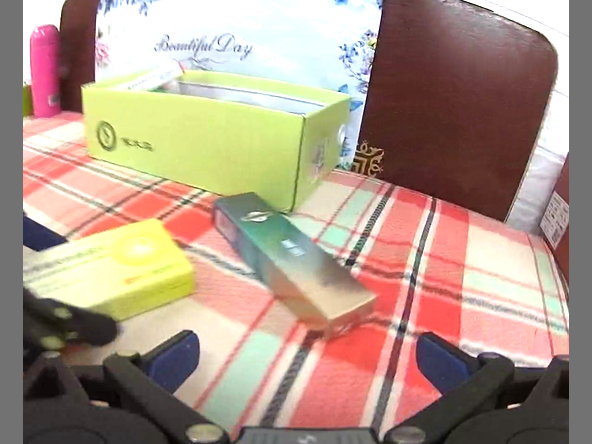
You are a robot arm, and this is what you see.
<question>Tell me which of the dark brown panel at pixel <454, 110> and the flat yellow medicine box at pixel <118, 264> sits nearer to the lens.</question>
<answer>the flat yellow medicine box</answer>
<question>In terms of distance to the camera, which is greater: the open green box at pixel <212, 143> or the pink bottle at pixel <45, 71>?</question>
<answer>the pink bottle</answer>
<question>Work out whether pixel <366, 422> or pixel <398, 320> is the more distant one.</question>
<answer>pixel <398, 320></answer>
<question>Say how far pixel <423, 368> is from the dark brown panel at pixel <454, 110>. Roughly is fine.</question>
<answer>327 millimetres</answer>
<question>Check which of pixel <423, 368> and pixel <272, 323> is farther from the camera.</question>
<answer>pixel <272, 323></answer>
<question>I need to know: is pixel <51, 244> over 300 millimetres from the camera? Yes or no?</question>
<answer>no</answer>
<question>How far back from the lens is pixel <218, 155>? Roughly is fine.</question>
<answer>298 millimetres</answer>
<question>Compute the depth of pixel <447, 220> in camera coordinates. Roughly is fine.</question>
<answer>331 millimetres</answer>
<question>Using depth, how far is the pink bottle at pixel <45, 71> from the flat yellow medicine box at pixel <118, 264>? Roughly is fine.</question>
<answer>602 millimetres</answer>
